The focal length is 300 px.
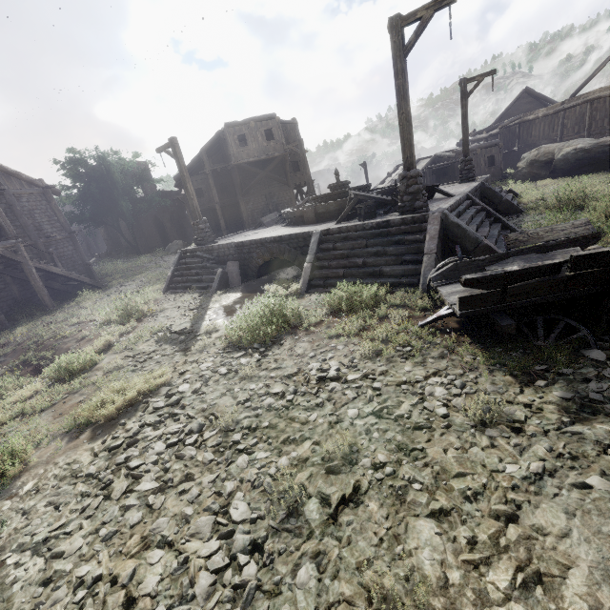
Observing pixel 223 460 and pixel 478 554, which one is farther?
pixel 223 460

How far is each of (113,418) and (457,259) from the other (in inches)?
273

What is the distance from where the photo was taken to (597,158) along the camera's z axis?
19.6 m

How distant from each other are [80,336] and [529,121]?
138ft

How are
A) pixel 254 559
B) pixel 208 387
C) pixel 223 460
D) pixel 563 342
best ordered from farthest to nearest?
pixel 208 387 → pixel 563 342 → pixel 223 460 → pixel 254 559

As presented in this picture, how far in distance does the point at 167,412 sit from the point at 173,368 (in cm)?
154

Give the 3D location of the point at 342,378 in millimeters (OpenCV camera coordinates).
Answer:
(589, 1155, 4770)

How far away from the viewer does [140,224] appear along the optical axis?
38469 mm

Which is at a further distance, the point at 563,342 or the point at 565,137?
the point at 565,137

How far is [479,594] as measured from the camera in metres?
2.09

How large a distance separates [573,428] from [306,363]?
11.7 feet

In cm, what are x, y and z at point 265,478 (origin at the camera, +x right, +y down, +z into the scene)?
(-43, 191, 335)

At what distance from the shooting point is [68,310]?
605 inches

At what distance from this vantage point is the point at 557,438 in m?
3.04

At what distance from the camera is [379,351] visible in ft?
17.3

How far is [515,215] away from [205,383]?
550 inches

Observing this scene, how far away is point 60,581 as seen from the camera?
9.10 ft

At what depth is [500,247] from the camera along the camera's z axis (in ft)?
27.9

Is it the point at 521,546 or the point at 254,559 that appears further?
the point at 254,559

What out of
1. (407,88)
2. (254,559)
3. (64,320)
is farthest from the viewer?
(64,320)

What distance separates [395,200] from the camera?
10805 millimetres

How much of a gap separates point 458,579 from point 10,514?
16.2ft

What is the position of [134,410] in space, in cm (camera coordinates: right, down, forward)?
(-292, 181, 524)
